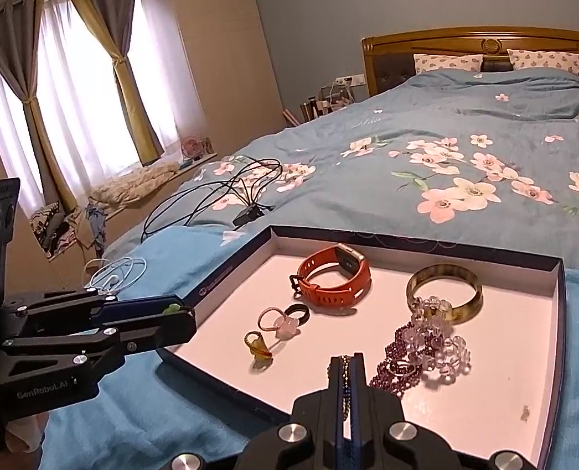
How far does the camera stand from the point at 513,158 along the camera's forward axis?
660 millimetres

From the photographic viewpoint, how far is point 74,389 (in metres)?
0.116

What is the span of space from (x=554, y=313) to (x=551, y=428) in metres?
0.107

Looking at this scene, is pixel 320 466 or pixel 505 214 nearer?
pixel 320 466

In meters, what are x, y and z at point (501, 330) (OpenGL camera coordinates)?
(0.148, -0.064, -0.198)

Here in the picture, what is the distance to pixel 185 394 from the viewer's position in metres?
0.236

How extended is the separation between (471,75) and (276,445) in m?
2.018

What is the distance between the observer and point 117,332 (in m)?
0.149

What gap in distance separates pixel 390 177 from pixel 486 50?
5.668 ft

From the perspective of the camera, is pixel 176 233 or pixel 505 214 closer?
pixel 505 214

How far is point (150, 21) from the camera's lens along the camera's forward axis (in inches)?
87.27

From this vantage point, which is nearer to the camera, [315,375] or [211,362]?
[315,375]

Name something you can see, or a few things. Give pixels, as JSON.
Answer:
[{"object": "half-hidden beaded strand", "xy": [344, 387]}]

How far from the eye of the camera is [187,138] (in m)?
2.650

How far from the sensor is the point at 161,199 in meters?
2.254

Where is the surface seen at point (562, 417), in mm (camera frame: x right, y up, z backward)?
(153, -100, -125)

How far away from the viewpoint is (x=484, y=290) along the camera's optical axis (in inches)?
9.32

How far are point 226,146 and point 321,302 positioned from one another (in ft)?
8.326
